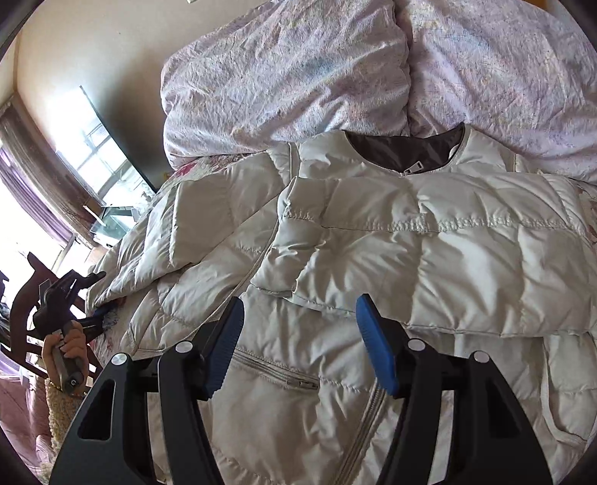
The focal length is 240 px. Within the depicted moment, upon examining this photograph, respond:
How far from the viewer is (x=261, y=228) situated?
286 millimetres

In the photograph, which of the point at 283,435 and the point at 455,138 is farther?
the point at 455,138

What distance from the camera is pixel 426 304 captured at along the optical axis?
15.0 centimetres

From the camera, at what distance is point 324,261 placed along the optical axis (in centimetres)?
19.3

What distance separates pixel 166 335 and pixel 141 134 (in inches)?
36.21

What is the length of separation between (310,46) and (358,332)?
40.8 cm

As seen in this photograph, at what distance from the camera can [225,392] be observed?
16.6cm

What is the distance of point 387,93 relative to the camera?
0.293 m

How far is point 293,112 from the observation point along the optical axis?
35.9cm

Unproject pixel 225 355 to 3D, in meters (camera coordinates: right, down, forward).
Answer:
(-0.030, 0.046, 0.085)

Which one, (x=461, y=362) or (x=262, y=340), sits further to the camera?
(x=262, y=340)

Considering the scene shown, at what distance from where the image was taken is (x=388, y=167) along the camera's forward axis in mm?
290

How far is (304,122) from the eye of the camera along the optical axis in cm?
36.4

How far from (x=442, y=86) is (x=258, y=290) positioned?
0.382 m

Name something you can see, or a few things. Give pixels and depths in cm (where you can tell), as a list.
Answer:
- crumpled lilac duvet [301, 69]: 31.9 cm
- dark wooden chair [18, 297]
- white puffer jacket [415, 259]: 17.5 cm

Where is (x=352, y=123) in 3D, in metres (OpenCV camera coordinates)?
(0.083, -0.183, 0.324)

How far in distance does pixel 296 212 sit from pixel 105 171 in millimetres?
3130

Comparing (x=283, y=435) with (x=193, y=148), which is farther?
(x=193, y=148)
